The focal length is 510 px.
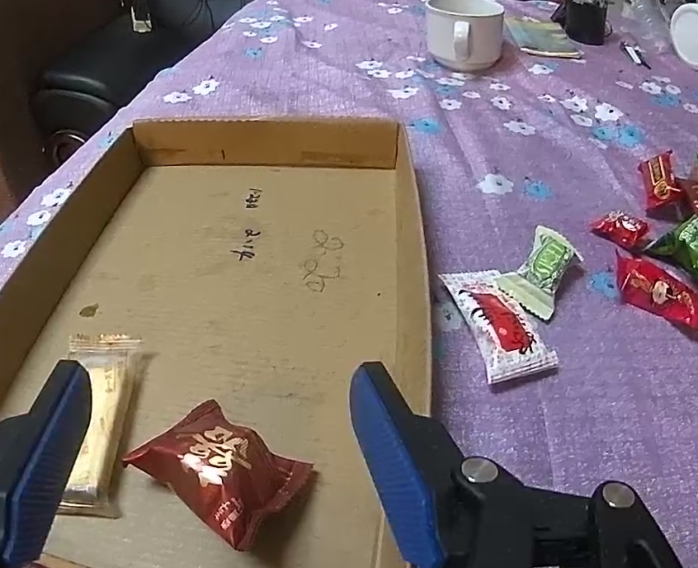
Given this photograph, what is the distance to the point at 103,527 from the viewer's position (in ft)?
0.566

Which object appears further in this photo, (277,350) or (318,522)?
(277,350)

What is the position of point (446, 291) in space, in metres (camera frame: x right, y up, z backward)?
(0.054, -0.004, -0.277)

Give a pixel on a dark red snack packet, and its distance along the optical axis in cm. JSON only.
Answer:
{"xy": [223, 471], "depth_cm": 16.7}

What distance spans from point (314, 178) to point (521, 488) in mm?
294

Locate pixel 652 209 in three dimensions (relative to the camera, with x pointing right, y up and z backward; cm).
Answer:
(22.3, 4.5, -31.7)

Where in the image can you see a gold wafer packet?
[103, 422]

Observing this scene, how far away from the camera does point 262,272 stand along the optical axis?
280 mm

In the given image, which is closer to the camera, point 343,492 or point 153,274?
point 343,492

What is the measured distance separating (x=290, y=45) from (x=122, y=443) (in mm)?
480

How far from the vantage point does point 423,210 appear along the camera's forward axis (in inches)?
12.88

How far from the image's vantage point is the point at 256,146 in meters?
0.352

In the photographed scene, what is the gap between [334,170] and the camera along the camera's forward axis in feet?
1.164

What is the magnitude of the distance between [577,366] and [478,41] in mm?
347

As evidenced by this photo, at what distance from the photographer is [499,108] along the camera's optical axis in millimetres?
418

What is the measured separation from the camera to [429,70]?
0.485 m

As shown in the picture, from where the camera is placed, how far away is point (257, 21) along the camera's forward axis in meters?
0.601

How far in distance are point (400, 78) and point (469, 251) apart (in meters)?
0.237

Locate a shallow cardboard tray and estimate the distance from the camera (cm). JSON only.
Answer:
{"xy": [412, 273], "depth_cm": 25.2}

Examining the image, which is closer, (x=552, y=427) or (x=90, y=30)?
(x=552, y=427)
